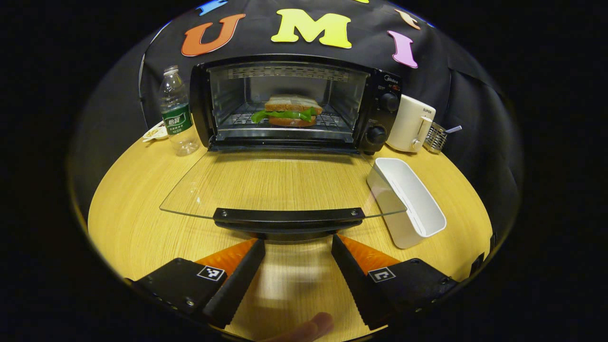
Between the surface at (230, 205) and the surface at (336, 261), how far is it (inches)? ~5.7 in
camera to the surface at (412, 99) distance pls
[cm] ~21.8 cm
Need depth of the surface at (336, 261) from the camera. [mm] ~122 mm
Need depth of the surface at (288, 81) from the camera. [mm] ~325 mm
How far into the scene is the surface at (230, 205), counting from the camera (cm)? ~17.6 cm
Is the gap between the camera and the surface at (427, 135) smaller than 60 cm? yes
